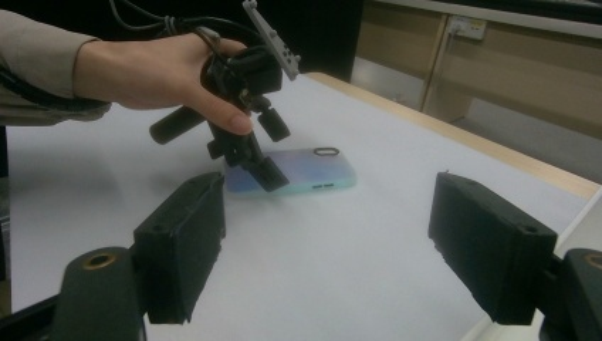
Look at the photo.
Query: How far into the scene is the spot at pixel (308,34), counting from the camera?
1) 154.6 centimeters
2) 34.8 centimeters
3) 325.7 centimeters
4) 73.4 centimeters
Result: 1
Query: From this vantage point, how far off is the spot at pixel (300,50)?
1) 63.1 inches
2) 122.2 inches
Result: 1
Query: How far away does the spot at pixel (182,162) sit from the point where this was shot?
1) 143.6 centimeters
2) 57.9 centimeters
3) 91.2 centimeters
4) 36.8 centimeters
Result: 4
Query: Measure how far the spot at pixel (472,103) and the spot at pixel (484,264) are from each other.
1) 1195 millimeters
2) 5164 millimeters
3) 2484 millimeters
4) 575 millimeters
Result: 3
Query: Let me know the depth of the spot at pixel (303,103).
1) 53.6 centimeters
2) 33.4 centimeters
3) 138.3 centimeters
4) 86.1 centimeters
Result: 1
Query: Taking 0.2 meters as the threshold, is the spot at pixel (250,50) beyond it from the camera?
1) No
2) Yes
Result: 2
